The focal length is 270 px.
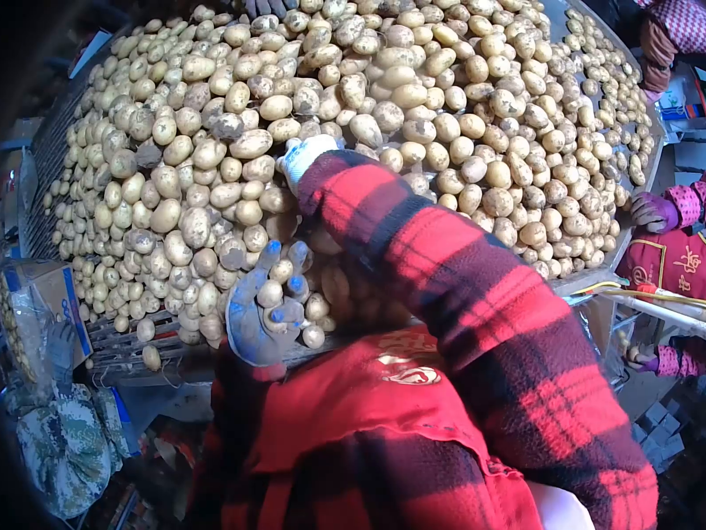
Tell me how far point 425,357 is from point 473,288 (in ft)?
0.290

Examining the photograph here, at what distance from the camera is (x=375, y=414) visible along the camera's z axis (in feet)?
0.512

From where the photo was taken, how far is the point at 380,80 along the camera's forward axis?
1.238ft

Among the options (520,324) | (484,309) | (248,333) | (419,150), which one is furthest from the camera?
(419,150)

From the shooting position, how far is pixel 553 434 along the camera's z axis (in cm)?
10.1

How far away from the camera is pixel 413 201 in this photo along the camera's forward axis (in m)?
0.234

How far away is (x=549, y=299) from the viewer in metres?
0.148

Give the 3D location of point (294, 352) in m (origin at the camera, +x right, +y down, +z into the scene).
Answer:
(-0.107, 0.153, 0.460)

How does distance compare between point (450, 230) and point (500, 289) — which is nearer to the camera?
point (500, 289)

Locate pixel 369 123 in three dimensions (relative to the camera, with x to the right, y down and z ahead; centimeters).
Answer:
(1.9, -22.2, 38.4)

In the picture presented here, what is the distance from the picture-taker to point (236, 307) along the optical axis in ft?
0.949

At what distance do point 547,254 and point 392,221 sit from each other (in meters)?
0.394

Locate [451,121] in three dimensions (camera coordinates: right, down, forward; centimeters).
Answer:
(15.2, -23.8, 37.8)

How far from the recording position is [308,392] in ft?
0.790

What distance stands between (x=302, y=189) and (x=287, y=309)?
13.0 cm

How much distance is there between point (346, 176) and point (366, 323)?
294 millimetres

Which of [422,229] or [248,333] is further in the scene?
[248,333]

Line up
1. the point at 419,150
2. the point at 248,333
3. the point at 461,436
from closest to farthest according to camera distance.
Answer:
1. the point at 461,436
2. the point at 248,333
3. the point at 419,150

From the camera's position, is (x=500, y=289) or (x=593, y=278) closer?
(x=500, y=289)

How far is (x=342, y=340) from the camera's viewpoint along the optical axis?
1.552 ft

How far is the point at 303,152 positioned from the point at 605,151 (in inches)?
24.30

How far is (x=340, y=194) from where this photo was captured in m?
0.237

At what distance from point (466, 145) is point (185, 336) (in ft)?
2.063
